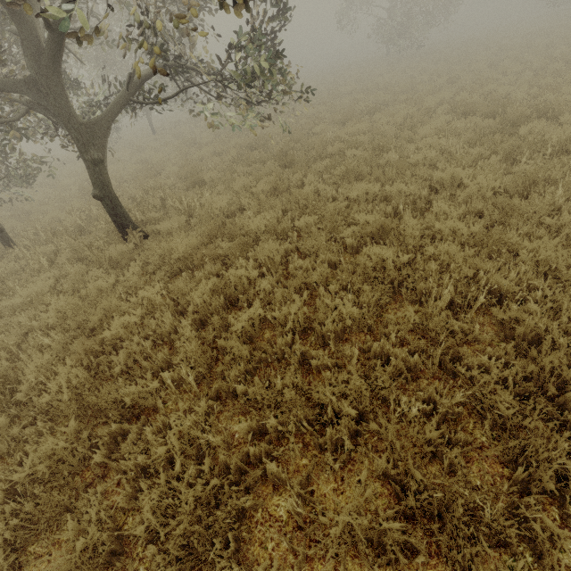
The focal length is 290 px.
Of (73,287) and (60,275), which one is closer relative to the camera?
(73,287)

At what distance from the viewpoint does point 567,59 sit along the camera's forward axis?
1161 centimetres

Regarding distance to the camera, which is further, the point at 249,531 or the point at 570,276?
the point at 570,276

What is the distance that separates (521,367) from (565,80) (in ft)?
42.0

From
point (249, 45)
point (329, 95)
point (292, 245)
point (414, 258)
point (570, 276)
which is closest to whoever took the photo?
point (570, 276)

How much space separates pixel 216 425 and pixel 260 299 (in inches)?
73.2

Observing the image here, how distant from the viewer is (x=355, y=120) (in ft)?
33.9

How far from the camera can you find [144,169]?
41.9ft

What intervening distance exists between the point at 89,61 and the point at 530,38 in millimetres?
27212

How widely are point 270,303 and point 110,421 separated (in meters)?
2.64

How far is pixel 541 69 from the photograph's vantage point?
11.9m

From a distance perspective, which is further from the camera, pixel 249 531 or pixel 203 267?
pixel 203 267

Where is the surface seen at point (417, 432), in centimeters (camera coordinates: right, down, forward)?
(131, 145, 282)

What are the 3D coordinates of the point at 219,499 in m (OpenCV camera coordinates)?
(-0.60, 1.94, 2.59)

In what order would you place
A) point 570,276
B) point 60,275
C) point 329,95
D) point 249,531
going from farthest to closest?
point 329,95
point 60,275
point 570,276
point 249,531

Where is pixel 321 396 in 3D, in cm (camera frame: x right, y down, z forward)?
(35, 107, 274)

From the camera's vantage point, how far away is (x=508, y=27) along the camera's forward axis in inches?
1030

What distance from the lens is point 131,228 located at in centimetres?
660

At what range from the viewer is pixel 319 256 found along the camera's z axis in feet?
16.3

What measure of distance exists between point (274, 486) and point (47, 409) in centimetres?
338

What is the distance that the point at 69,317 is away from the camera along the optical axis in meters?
4.70
